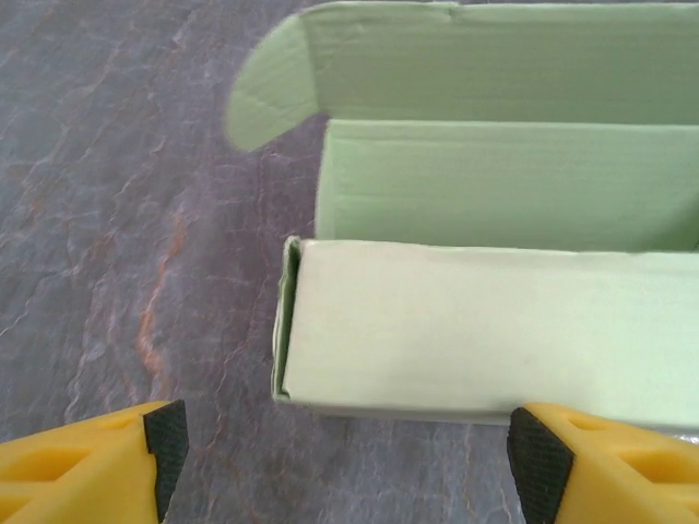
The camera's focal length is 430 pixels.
Quick one: depth of point (31, 323)? Answer in a sentence.
I'd say 210 mm.
Quick one: depth of point (464, 459)? Answer in a sentence.
I'd say 180 mm.
Quick one: depth of point (326, 19)? Answer in a sentence.
I'd say 110 mm.
Quick one: depth of point (514, 225)? Answer in a sentence.
I'd say 165 mm.
Quick one: depth of point (653, 378)? Answer in a sentence.
I'd say 92 mm.
Quick one: depth of point (381, 274)? Answer in a sentence.
I'd say 101 mm.
Report the point-to-point distance between point (557, 91) and point (326, 19). Answer in a sentence.
That's roughly 70 mm.
What distance is point (557, 91) from the camera at? Tell me briefly.
Depth: 125 mm.
